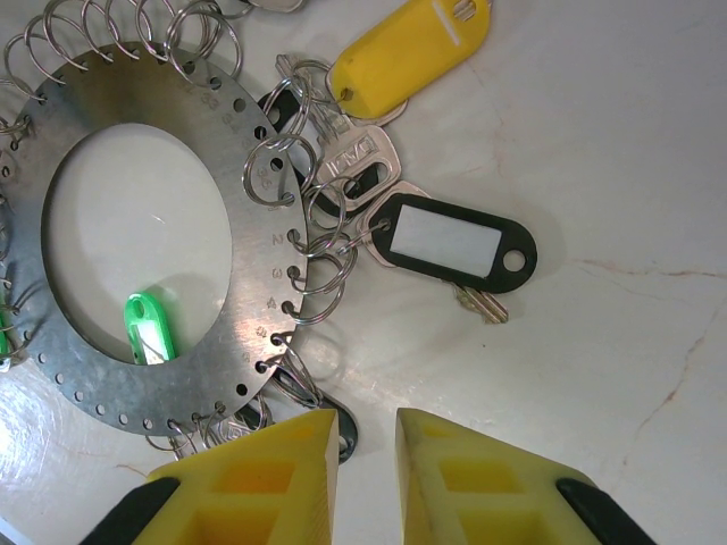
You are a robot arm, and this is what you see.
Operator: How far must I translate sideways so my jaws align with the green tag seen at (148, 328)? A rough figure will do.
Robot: Left by 8cm
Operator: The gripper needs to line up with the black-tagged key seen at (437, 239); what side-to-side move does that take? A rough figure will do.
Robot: Right by 2cm
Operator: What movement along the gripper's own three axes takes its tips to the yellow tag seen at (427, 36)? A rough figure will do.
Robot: Right by 2cm / up by 8cm / forward by 7cm
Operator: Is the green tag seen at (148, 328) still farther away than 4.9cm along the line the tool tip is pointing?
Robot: Yes
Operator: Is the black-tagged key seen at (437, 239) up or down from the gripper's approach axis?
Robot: Up
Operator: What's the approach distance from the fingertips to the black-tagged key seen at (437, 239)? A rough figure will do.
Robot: Approx. 5cm
